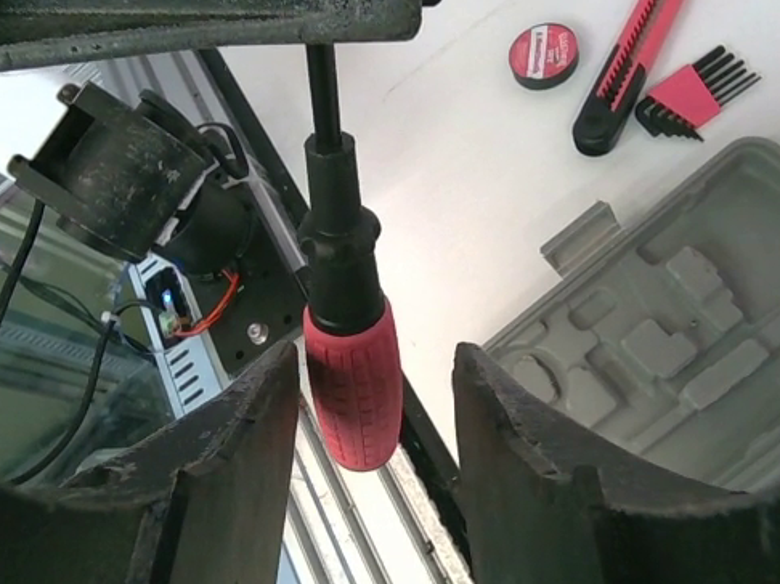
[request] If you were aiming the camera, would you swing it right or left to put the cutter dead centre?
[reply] right
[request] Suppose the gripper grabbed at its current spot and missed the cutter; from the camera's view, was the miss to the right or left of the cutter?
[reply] left
